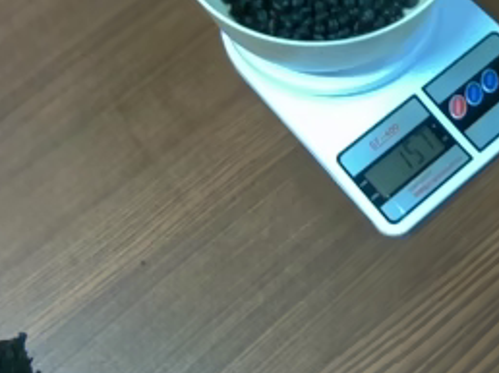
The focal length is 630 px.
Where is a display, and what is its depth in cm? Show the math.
Position in the image: (418, 147)
Endpoints: (374, 185), (435, 135)
Size in the image = √((435 − 374)² + (185 − 135)²) = 79 px
Physical size ≈ 5.0 cm
Distance = focal length × physical size / size in the image = 630 × 5.0 / 79 = 39.9 cm
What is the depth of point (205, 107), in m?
0.424
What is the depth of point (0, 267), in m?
0.387
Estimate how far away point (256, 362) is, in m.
0.366
